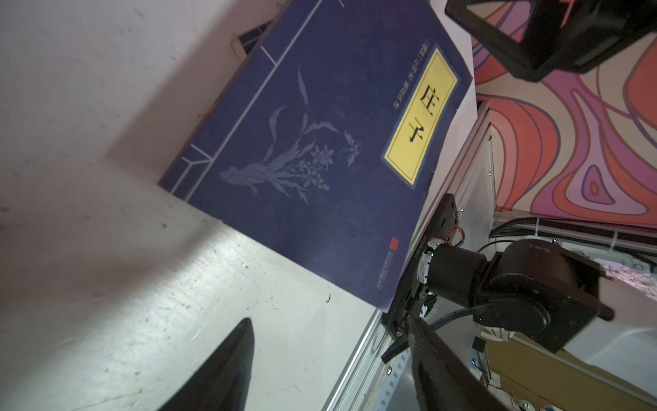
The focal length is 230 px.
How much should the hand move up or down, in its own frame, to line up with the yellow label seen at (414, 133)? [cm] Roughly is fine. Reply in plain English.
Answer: You need 5 centimetres up.
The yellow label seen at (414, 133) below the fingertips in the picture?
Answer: No.
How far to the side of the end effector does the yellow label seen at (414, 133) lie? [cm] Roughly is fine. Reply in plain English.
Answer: I'd say 6 centimetres right.
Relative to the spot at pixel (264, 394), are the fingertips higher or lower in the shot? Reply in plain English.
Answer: In the shot, the fingertips appear higher than the spot at pixel (264, 394).
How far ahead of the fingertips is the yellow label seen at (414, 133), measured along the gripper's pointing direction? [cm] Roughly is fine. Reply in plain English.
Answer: Approximately 11 centimetres.
